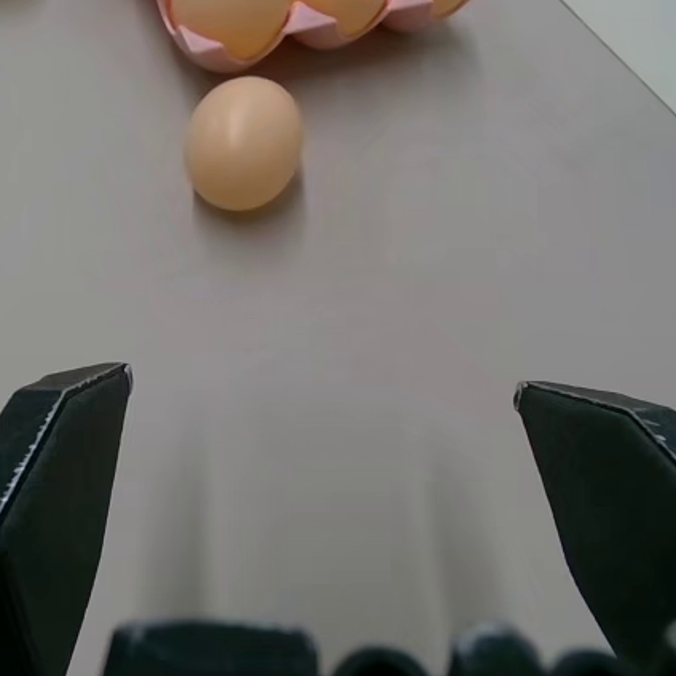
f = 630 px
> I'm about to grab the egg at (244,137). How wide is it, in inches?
Roughly 1.5 inches
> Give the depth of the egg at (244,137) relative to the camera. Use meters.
Roughly 0.200 meters
